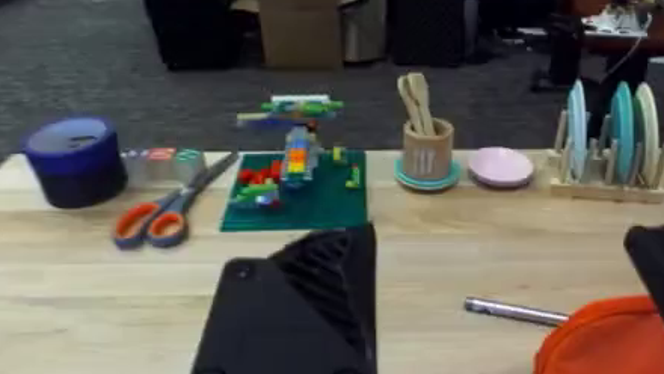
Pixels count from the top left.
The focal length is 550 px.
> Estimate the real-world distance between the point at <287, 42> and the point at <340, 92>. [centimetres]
51.3 cm
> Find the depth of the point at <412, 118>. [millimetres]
645 mm
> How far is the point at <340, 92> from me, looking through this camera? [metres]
3.019 m
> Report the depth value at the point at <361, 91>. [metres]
3.025 m
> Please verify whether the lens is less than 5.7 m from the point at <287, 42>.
Yes
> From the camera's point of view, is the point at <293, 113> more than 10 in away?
Yes
